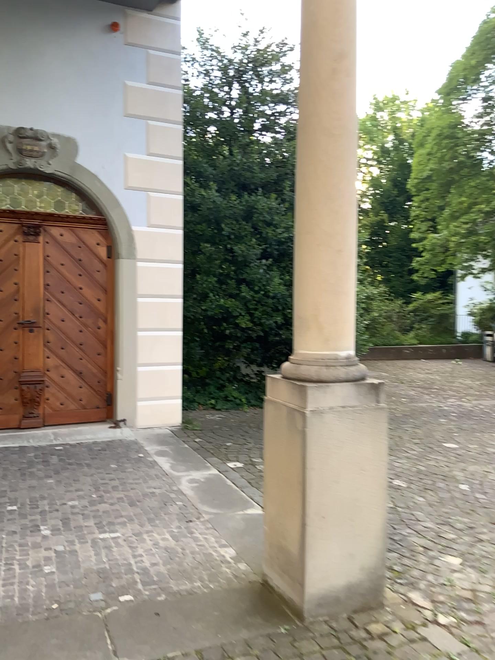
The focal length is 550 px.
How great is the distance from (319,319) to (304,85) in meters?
1.07

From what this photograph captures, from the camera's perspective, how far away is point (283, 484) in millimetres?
2523

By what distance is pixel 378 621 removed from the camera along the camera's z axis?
230 cm

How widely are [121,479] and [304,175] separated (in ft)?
9.04

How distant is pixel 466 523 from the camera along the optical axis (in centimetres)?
351

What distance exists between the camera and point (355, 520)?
227 cm

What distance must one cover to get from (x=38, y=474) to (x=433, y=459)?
329cm

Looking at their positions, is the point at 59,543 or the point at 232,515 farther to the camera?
the point at 232,515

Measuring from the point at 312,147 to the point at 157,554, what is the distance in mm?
2203

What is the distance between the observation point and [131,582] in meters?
2.60

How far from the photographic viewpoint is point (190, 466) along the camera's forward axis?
453 centimetres

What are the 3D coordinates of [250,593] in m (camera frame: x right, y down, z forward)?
(0.02, 1.25, 2.53)

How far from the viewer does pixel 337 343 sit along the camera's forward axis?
2.35 metres

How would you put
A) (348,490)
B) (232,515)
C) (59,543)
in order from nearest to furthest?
(348,490)
(59,543)
(232,515)

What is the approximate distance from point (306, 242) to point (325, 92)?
65 cm

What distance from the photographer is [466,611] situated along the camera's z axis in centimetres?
244

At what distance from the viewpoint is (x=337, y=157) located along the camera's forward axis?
232 cm

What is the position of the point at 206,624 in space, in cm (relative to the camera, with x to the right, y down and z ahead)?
(-17, 125, 227)

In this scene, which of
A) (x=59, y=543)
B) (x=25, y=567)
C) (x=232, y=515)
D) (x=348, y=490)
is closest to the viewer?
(x=348, y=490)

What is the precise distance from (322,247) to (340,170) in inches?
13.1

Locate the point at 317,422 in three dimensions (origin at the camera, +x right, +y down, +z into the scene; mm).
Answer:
(295, 417, 2287)

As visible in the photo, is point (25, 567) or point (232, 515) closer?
point (25, 567)
